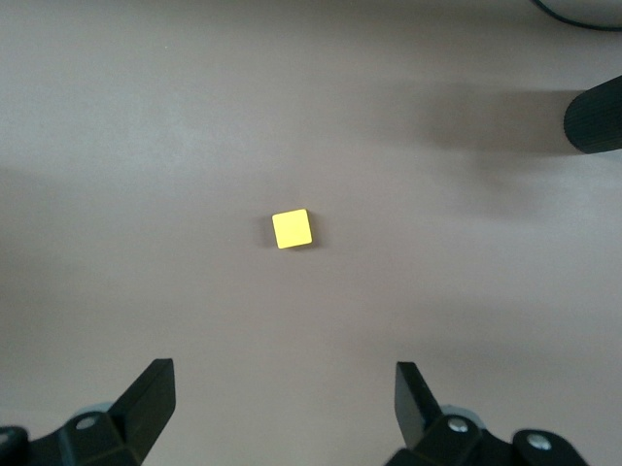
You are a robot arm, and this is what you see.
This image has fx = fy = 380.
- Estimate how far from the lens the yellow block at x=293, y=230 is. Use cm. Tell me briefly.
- Relative to the camera, the yellow block at x=293, y=230 sits at a depth of 54cm.
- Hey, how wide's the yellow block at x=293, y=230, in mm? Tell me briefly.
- To fit around the yellow block at x=293, y=230, the fingers should spread 55mm.
